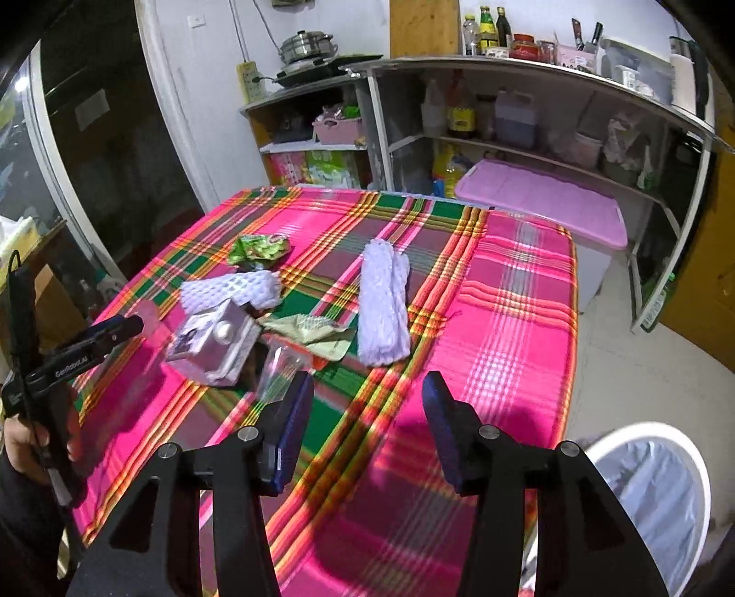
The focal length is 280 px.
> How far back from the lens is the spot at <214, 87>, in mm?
Roughly 848 millimeters from the viewpoint.
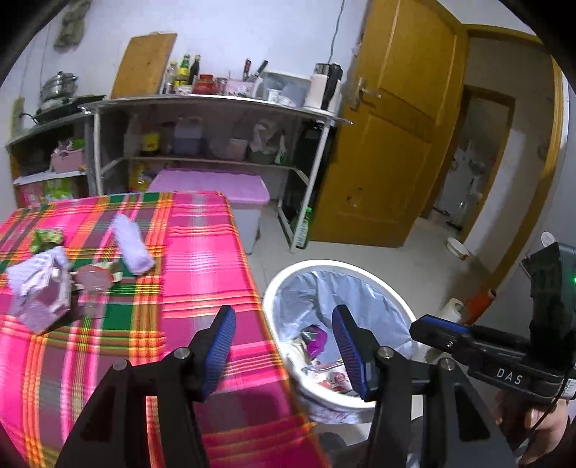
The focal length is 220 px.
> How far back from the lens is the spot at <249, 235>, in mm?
Roughly 1023 millimeters from the viewpoint.
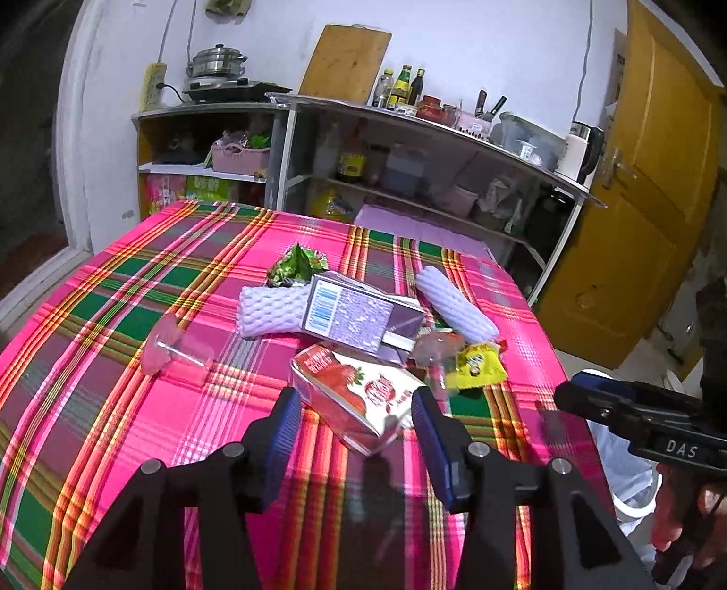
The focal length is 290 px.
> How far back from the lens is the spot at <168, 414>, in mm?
Roughly 143 millimeters from the viewpoint.
